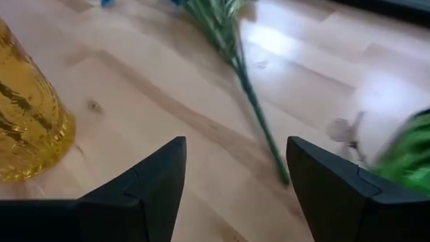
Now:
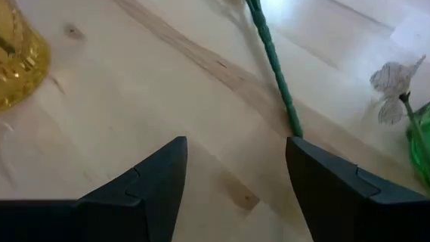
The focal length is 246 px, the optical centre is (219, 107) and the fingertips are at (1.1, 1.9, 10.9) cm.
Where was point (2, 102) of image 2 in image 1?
[37, 168]
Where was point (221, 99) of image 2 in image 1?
[215, 157]
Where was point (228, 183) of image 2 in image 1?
[220, 228]
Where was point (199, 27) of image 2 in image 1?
[197, 97]
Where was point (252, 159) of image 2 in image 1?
[241, 206]
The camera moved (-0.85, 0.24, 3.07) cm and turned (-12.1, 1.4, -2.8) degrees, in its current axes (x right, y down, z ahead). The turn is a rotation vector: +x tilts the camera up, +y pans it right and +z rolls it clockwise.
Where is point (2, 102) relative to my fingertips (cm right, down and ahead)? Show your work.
Same point in image 1: (37, 168)
Lens distortion: small
Corrected for the turn = (37, 168) rotated by (12.1, -1.4, 2.8) degrees = (31, 107)
Shift in x = 31 - 2 = 29 px
Pixels from centre = 31 - 219 = -188 px
Depth = (focal length × move right - pixels from centre × move ahead) / shift = (246 × (-0.85) - (-188) × 3.07) / 29 = (-209.1 - (-577.16)) / 29 = 368.06 / 29 = 12.7 cm
Right of the camera ≈ -11.4 cm
Down from the camera ≈ -0.3 cm
From the fingertips = (right, down, depth) - fingertips = (-11.4, -0.3, 12.7) - (1.1, 1.9, 10.9) = (-12.5, -2.2, 1.8) cm
Between the fingers? no
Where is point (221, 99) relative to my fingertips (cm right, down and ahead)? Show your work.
Same point in image 1: (215, 157)
Lens distortion: small
Corrected for the turn = (215, 157) rotated by (12.1, -1.4, 2.8) degrees = (208, 104)
Shift in x = 208 - 221 = -13 px
Pixels from centre = 208 - 219 = -11 px
Depth = (focal length × move right - pixels from centre × move ahead) / shift = (246 × (-0.85) - (-11) × 3.07) / (-13) = (-209.1 - (-33.77)) / (-13) = -175.33 / (-13) = 13.5 cm
Right of the camera = (x - centre x) × depth / focal length = (221 - 219) × 13.5 / 246 = 0.1 cm
Down from the camera = (y - centre y) × depth / focal length = (99 - 107) × 13.5 / 246 = -0.4 cm
From the fingertips = (right, down, depth) - fingertips = (0.1, -0.4, 13.5) - (1.1, 1.9, 10.9) = (-1.0, -2.3, 2.6) cm
Between the fingers? no
